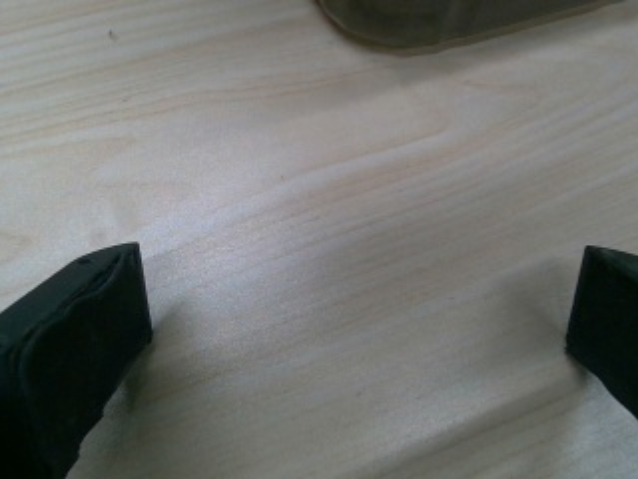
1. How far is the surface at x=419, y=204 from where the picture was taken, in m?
The distance from the camera to the surface at x=419, y=204 is 0.112 m.
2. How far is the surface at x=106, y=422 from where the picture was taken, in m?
The distance from the camera to the surface at x=106, y=422 is 0.089 m.
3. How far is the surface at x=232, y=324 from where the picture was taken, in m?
The distance from the camera to the surface at x=232, y=324 is 0.098 m.
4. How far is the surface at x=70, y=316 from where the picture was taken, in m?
The distance from the camera to the surface at x=70, y=316 is 0.064 m.
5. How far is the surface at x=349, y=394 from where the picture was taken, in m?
The distance from the camera to the surface at x=349, y=394 is 0.091 m.
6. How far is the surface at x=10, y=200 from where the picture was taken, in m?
The distance from the camera to the surface at x=10, y=200 is 0.113 m.
